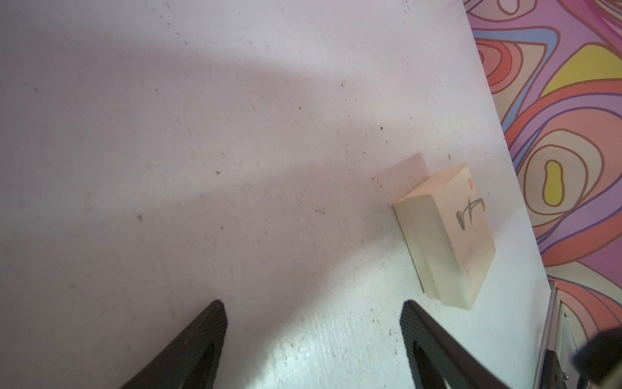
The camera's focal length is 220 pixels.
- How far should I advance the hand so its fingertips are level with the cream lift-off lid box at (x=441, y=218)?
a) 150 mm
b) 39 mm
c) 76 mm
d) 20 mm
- c)
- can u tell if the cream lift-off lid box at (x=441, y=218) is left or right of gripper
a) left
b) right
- b)
